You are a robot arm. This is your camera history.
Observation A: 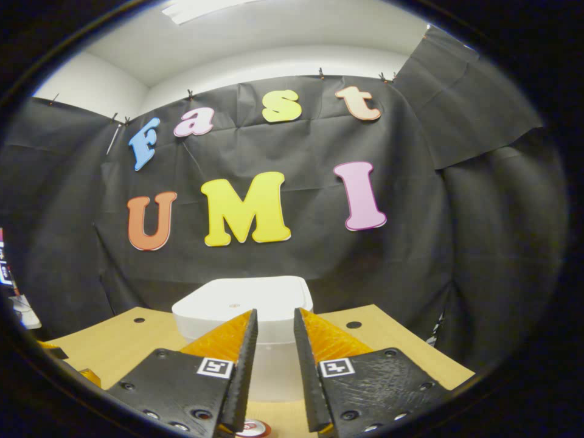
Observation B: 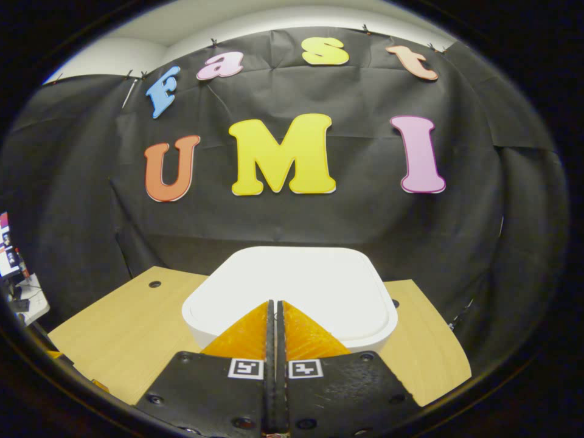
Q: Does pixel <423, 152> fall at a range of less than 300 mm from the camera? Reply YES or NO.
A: NO
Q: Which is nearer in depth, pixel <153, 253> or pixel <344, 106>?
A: pixel <344, 106>
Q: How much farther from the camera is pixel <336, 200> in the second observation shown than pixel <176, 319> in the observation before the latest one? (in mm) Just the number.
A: 402
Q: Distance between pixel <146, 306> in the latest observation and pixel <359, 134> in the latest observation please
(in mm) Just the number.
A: 948
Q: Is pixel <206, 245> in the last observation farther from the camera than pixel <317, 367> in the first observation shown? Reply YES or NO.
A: YES
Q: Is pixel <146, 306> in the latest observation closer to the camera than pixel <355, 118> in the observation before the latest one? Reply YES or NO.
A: YES
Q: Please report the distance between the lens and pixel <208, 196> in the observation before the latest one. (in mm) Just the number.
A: 750
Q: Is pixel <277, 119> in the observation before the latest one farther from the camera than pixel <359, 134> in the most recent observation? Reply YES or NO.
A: YES
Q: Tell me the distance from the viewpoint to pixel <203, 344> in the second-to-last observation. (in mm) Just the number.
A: 78
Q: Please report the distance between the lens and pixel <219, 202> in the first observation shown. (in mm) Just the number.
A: 744
